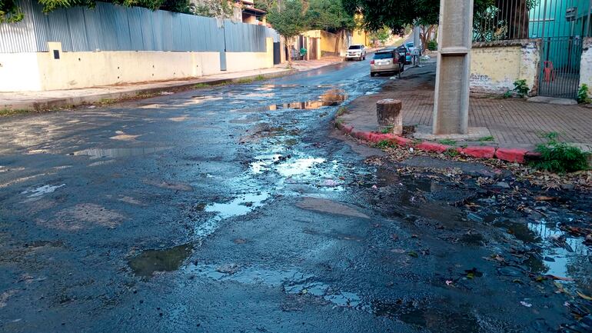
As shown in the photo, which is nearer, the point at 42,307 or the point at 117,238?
the point at 42,307

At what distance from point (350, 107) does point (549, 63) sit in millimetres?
6990

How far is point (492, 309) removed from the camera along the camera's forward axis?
3.46 m

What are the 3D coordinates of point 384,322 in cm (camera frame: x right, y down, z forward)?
(61, 108, 331)

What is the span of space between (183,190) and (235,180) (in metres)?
0.82

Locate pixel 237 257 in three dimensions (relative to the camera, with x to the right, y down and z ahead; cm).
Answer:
(-54, 83, 437)

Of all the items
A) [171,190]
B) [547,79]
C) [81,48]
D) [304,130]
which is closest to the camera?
[171,190]

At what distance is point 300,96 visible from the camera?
19469mm

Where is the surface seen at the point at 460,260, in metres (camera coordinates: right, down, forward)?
(1.48, 0.84, 4.27)

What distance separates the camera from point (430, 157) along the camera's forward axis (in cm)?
816

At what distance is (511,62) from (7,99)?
54.5ft

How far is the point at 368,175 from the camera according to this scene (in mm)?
7152

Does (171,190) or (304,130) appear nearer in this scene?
(171,190)

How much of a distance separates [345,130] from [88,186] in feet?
18.7

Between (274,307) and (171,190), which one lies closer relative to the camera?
(274,307)

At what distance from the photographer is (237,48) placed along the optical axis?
122 feet

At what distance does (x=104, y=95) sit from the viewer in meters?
18.4

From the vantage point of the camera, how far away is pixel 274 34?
45.0 metres

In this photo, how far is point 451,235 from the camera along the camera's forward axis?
4.84m

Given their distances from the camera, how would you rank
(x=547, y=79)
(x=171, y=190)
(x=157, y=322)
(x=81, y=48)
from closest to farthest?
(x=157, y=322) → (x=171, y=190) → (x=547, y=79) → (x=81, y=48)

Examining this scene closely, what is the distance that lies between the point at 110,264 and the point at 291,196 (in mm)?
2516

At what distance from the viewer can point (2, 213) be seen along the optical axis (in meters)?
5.52

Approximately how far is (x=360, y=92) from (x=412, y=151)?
1239 cm
